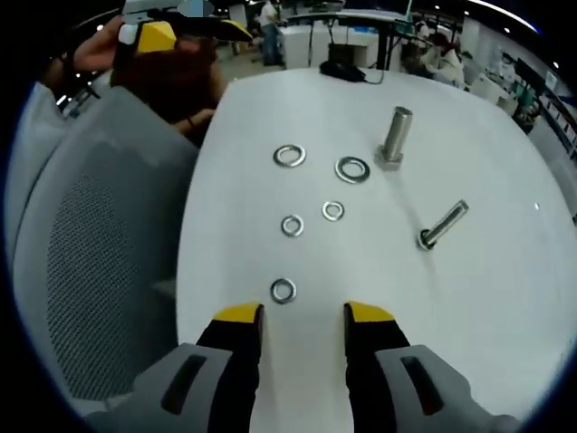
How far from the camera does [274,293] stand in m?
0.13

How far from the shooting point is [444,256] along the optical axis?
12.7 centimetres

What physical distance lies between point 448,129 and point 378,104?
138 mm

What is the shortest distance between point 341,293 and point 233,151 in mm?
199

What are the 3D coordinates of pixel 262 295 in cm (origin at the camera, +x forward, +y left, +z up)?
(13.4, 2.0, -5.9)

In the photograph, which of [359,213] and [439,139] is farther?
[439,139]

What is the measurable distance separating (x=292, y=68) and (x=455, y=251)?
220.7 centimetres

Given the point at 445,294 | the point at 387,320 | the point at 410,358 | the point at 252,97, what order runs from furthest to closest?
the point at 252,97 → the point at 445,294 → the point at 387,320 → the point at 410,358

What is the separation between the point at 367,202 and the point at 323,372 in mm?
146

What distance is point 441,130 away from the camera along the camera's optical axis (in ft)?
0.71

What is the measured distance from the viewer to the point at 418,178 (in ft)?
0.57

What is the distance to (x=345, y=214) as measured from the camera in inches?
6.35

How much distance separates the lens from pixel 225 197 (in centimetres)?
18.7

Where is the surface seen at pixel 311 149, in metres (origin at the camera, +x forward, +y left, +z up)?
(0.209, -0.025, 0.077)

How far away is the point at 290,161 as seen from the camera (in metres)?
0.20

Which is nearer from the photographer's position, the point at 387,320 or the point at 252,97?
the point at 387,320

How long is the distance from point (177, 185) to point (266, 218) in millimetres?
156

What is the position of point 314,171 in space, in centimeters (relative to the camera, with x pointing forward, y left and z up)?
(19.0, -2.6, 4.6)

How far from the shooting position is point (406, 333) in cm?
10.3

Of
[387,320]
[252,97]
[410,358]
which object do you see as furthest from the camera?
[252,97]

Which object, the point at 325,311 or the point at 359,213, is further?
the point at 359,213

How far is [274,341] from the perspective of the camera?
0.12m

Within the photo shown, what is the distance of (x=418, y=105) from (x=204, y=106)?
25.84 inches
